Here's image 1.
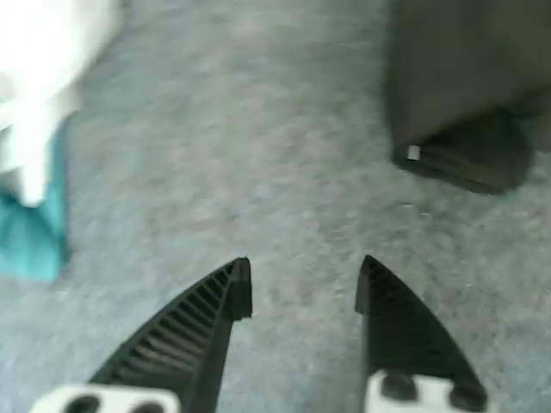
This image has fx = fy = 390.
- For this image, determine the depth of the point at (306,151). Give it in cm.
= 20.9
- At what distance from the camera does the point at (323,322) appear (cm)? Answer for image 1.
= 23.8
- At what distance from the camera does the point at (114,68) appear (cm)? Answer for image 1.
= 19.6
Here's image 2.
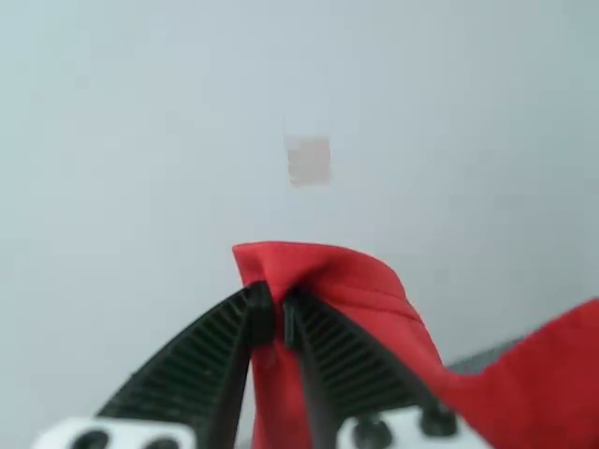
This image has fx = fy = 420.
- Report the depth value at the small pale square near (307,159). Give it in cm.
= 58.3
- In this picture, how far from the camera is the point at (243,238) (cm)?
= 57.4
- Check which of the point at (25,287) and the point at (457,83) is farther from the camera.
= point at (457,83)
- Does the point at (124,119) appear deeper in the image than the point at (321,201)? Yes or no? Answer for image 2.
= no
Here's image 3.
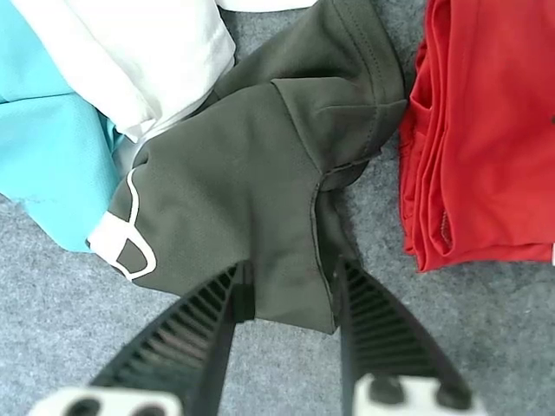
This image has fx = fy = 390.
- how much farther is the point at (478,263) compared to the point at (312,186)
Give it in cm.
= 4.7
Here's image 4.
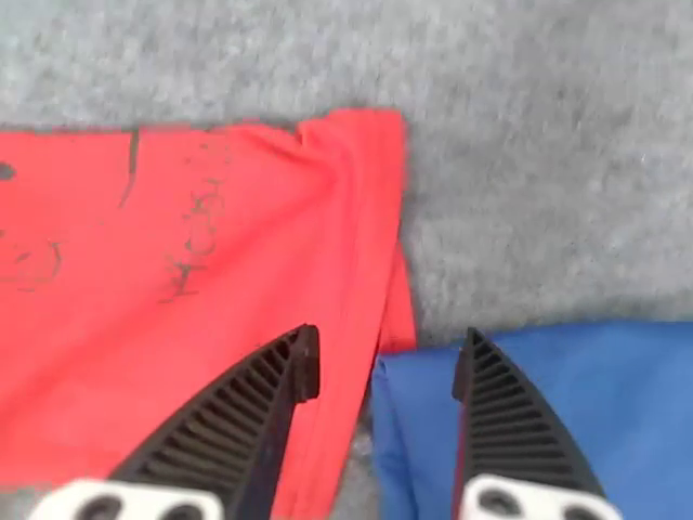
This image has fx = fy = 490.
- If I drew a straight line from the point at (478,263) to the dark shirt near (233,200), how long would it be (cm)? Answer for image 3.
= 16.5
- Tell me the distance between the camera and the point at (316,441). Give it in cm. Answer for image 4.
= 21.3
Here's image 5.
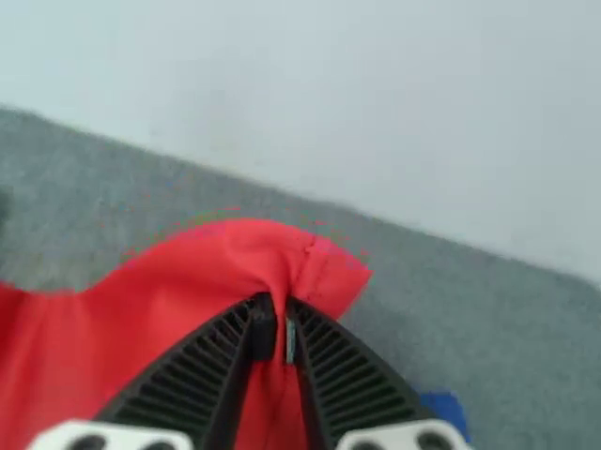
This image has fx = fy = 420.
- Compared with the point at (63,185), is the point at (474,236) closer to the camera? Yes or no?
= no
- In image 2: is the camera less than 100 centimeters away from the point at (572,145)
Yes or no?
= yes
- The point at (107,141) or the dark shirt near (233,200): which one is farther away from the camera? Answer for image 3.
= point at (107,141)
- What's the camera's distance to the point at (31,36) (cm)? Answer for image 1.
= 16.2
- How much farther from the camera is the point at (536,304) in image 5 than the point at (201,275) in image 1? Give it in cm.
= 33.4
